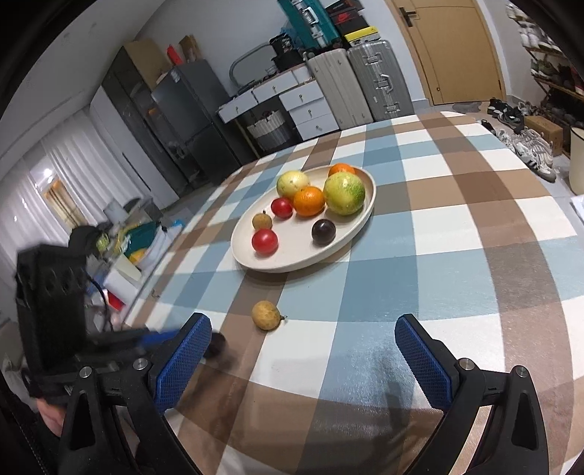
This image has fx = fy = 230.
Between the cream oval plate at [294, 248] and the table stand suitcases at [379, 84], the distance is 193.3 cm.
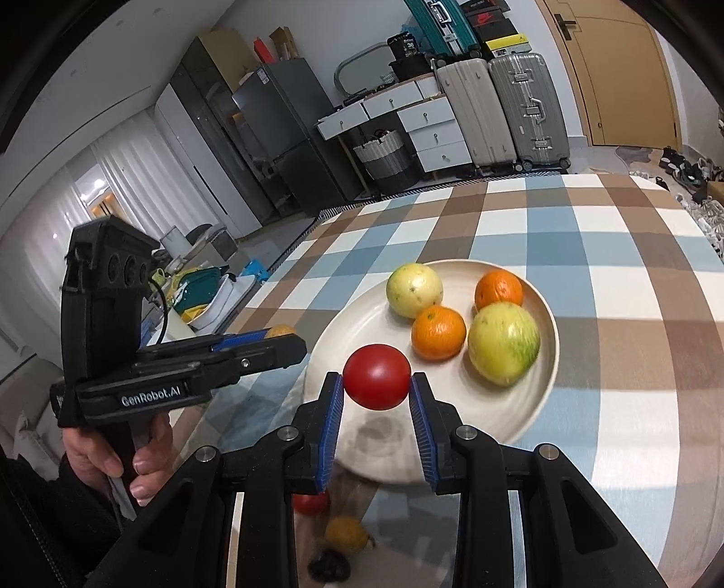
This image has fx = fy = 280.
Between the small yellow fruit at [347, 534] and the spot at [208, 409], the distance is 30.3 cm.
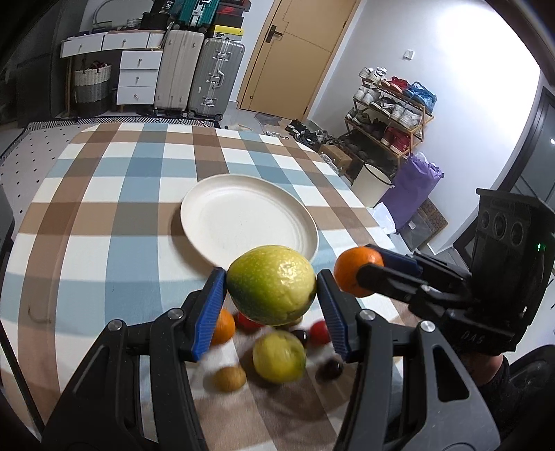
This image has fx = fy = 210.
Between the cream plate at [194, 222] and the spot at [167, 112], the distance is 208.5 cm.
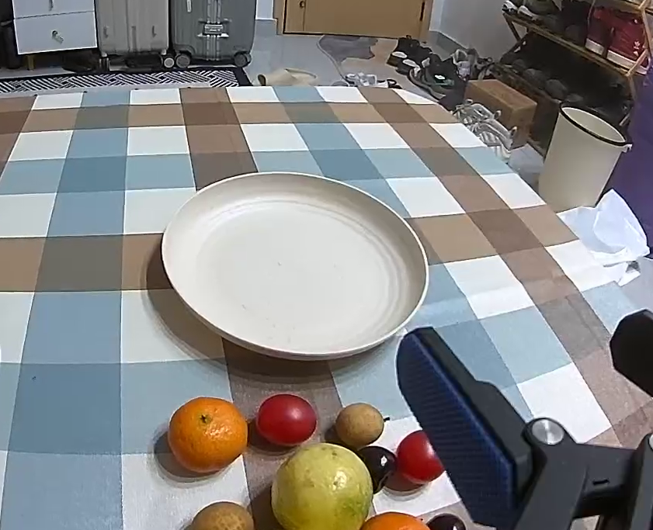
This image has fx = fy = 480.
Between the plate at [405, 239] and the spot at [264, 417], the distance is 24.3 cm.
